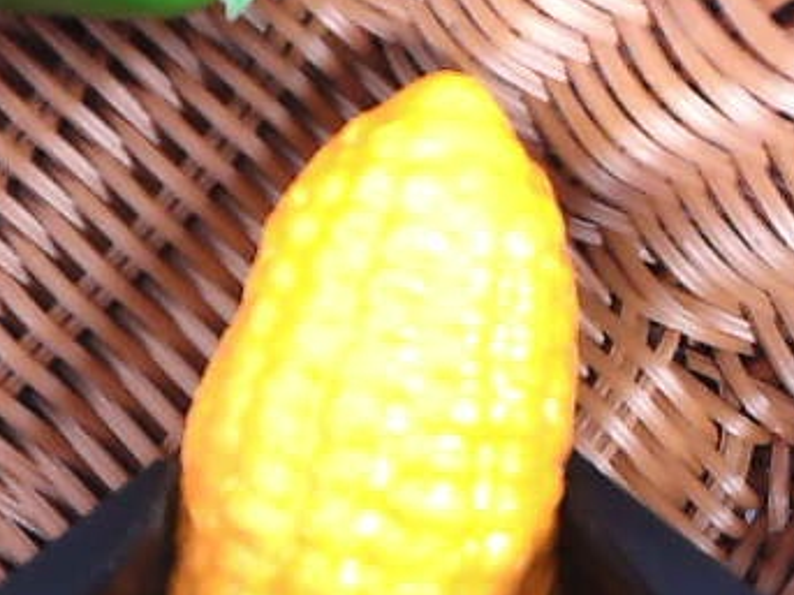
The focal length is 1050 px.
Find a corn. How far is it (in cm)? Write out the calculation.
Pixel: (378, 429)
Edge pixels: (190, 415), (561, 468)
Span in the image = sqrt((561 - 190)**2 + (468 - 415)**2) = 375 px
Actual span ~ 3.8 cm
Depth = focal length * actual span / span in the image = 1050 * 3.8 / 375 = 10.6 cm
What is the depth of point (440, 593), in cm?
9.6
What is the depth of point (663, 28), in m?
0.11
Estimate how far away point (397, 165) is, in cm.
11.0
